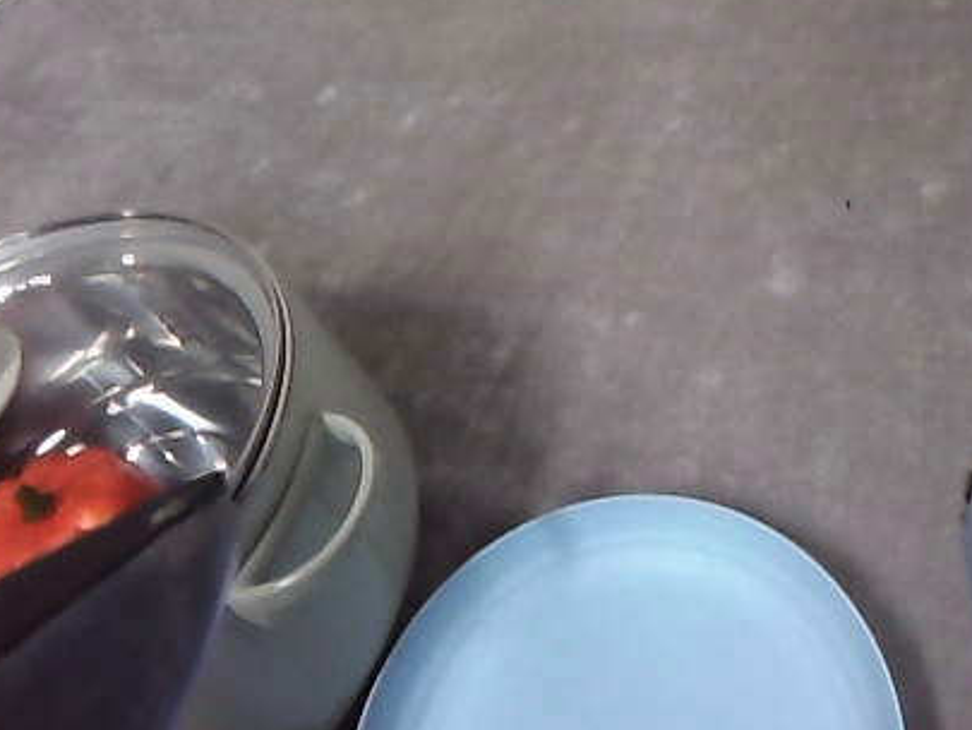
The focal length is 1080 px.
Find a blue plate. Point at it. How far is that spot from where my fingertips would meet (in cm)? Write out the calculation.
Where the fingertips would meet: pixel (599, 498), depth ~ 13.4 cm
Blue plate: pixel (654, 639), depth ~ 42.1 cm
Forward = object depth - fingertip depth = 42.1 - 13.4 = 28.7 cm
Right of the fingertips ~ 2.1 cm
Down from the fingertips ~ 11.0 cm
Distance = sqrt(forward**2 + right**2 + down**2) = sqrt(28.7**2 + 2.1**2 + 11.0**2) = 30.8 cm
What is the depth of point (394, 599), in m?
0.425
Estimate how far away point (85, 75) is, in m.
0.832
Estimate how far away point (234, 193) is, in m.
0.683
